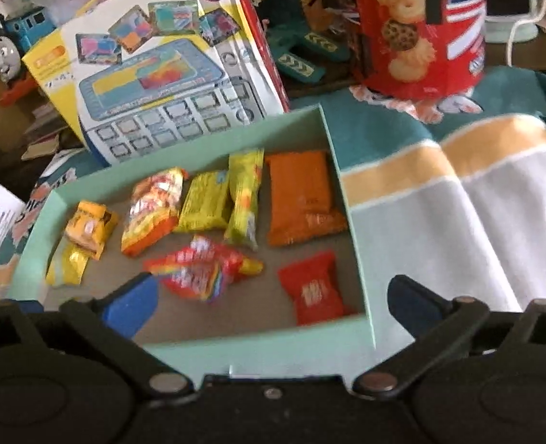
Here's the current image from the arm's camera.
(1) What is the Euclidean distance between the yellow pack located at (67, 261) and the orange bag located at (152, 210)?
Solution: 13.9 cm
(2) How far apart, point to point, are the yellow bar located at (205, 201) and the slim yellow-green stick located at (244, 198)?
Solution: 5.3 cm
(3) What distance separates the orange bag located at (152, 210) from the camera?
Solution: 36.2 cm
(4) what depth is the yellow bar located at (205, 201) at
Solution: 37.1 cm
(5) How far off is the rainbow candy bag located at (200, 266) from whoever took this picture?
Solution: 30.7 cm
(6) distance camera pixel (417, 245)
Solution: 28.9 cm
(7) Does the striped blanket located at (498, 210) or the yellow pack located at (67, 261) sit farther from the camera?
Solution: the yellow pack
(8) How far into the scene is pixel (109, 170), counting from the camera?
Solution: 41.7 cm
